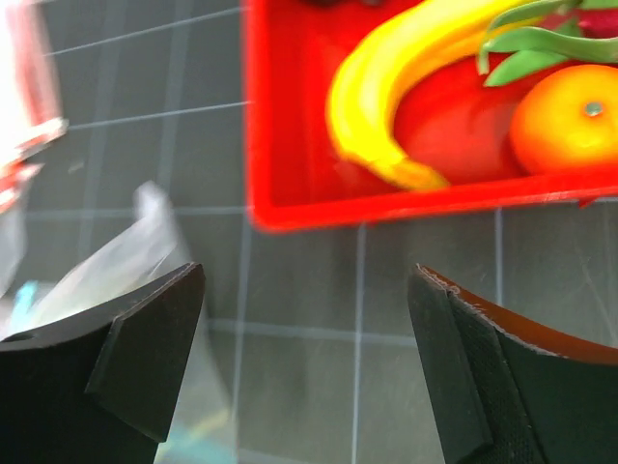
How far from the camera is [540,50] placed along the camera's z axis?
0.27 m

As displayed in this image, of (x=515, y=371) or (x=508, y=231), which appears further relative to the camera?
(x=508, y=231)

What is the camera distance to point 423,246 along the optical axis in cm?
29.9

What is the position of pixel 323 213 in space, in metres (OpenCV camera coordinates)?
(0.009, -0.012, 0.248)

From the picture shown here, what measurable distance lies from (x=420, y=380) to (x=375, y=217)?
138mm

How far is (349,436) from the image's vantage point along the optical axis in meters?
0.30

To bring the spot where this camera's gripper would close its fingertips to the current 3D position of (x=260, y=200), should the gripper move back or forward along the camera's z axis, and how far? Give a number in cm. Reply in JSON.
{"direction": "forward", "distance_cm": 11.6}

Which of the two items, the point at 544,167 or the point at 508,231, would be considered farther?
the point at 508,231

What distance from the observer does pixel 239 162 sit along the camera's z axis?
0.37 meters

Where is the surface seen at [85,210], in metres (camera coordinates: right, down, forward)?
(-0.259, -0.025, 0.432)

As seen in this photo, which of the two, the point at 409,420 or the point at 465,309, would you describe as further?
the point at 409,420

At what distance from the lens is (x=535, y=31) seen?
0.26 meters

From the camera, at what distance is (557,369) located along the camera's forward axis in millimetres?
61

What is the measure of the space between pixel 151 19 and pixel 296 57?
0.728ft

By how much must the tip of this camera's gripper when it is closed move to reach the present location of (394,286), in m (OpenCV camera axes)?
(0.070, 0.026, 0.153)

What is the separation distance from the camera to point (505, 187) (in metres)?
0.21

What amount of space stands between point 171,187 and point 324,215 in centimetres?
21.7

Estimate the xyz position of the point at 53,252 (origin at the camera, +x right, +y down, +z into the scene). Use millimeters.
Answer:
(-301, 25, 439)

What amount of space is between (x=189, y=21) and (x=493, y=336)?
0.46m

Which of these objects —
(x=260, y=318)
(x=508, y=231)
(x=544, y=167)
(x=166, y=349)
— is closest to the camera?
(x=166, y=349)

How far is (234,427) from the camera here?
330mm

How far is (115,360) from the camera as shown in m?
0.08

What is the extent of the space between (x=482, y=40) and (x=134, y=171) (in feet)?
1.17

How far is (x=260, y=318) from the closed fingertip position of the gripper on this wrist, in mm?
202

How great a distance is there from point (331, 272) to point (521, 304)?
14.5 centimetres

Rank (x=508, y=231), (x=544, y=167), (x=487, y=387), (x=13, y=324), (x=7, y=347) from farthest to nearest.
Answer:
(x=13, y=324)
(x=508, y=231)
(x=544, y=167)
(x=487, y=387)
(x=7, y=347)

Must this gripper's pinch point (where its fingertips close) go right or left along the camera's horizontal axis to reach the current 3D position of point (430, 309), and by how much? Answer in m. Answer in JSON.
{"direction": "right", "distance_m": 0.042}
